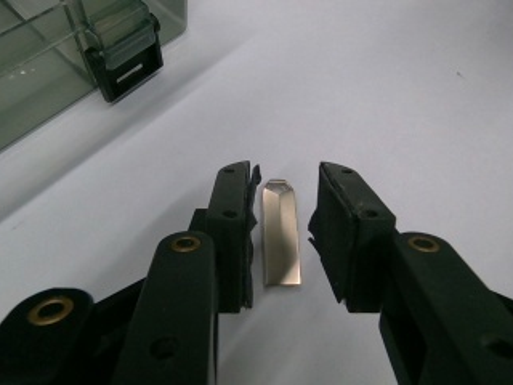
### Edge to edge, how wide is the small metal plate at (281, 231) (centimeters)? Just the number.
1.2

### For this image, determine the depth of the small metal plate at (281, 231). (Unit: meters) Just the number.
0.126

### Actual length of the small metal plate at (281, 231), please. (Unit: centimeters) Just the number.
3.8

